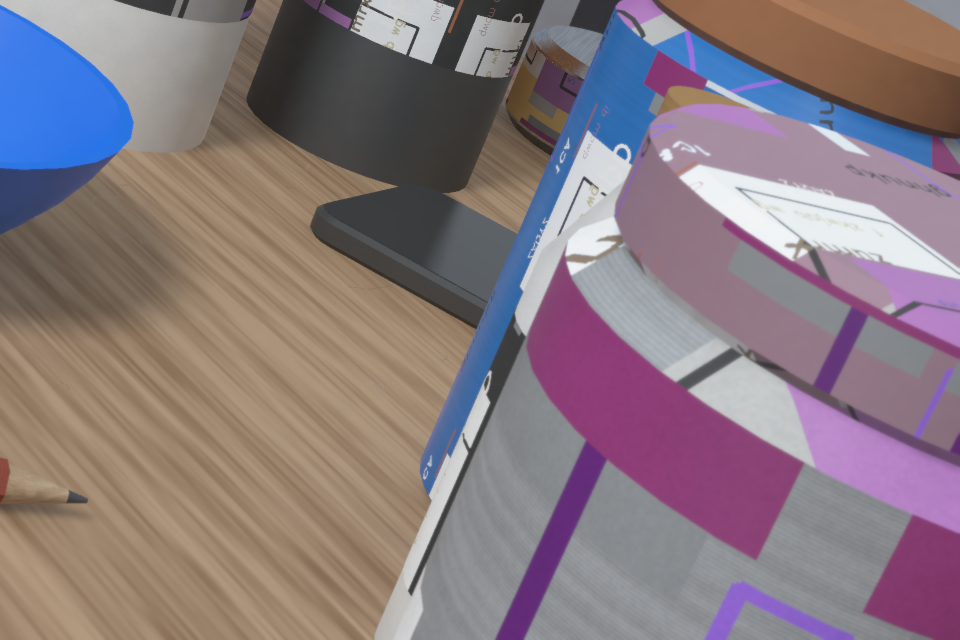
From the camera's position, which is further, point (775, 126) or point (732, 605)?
point (775, 126)

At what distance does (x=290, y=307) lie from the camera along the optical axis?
55.7 centimetres

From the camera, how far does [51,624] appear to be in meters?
0.377

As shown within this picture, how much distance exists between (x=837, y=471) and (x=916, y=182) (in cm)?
7.0

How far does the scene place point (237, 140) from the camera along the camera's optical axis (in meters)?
0.666

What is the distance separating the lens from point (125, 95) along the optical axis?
2.003ft

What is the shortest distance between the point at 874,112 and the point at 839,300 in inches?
7.34

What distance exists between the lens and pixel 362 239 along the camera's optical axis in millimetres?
605

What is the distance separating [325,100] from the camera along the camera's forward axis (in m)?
0.679

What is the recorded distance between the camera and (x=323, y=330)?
55.2cm

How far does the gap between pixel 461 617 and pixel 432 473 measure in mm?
198

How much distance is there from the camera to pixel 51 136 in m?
0.522

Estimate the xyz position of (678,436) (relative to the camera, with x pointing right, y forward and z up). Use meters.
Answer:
(0.022, 0.249, -0.013)

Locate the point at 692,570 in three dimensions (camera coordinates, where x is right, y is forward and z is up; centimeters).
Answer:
(2.4, 24.9, -2.8)

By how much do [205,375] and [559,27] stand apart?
1.185 feet

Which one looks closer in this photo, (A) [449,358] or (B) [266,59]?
(A) [449,358]

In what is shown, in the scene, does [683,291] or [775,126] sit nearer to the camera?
[683,291]

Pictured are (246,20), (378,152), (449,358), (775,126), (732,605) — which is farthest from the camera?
(378,152)

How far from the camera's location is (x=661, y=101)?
42.7cm

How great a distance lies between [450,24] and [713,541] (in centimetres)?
43.8

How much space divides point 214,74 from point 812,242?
0.406 m

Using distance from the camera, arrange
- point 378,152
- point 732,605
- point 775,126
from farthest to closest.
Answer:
point 378,152 > point 775,126 > point 732,605

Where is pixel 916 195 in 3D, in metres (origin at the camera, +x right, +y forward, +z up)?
(0.057, 0.290, 0.016)
